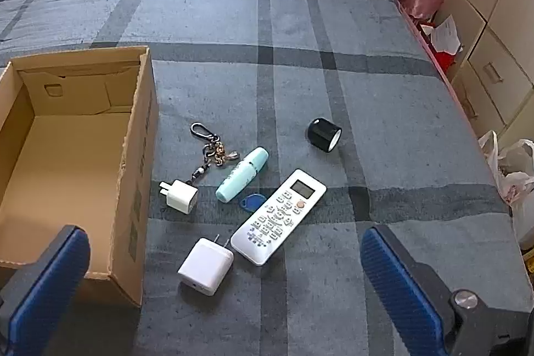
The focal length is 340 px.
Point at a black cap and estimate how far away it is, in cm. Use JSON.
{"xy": [324, 134], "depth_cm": 44.4}
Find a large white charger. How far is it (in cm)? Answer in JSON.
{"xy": [206, 266], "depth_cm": 32.8}
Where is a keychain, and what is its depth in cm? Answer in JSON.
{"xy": [208, 147], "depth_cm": 46.0}
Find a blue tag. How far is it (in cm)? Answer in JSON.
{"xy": [251, 202], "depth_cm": 40.3}
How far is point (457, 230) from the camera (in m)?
0.359
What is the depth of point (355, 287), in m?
0.327
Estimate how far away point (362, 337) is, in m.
0.288
